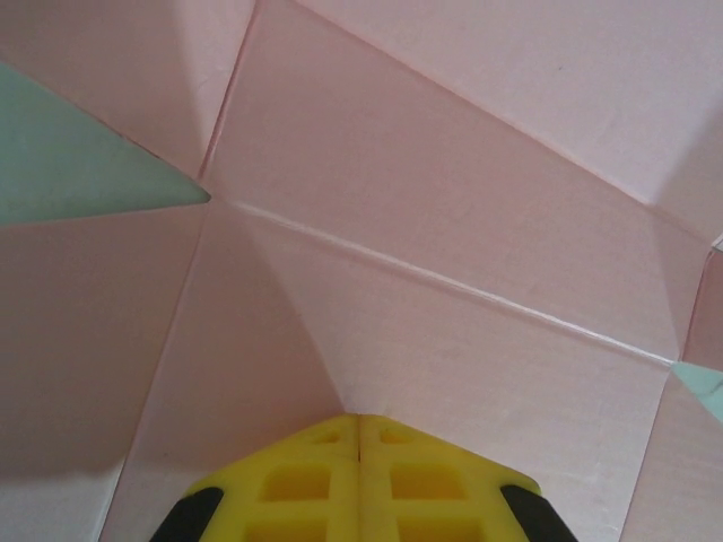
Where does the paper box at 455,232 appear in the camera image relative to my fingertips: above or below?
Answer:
The paper box at 455,232 appears above the fingertips in the camera image.
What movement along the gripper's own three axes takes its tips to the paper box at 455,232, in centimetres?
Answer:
For the tool tip to get to the paper box at 455,232, move it 2.2 cm right, 3.7 cm up and 2.4 cm forward.
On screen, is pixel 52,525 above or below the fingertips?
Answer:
Pixel 52,525 appears below the fingertips in the image.
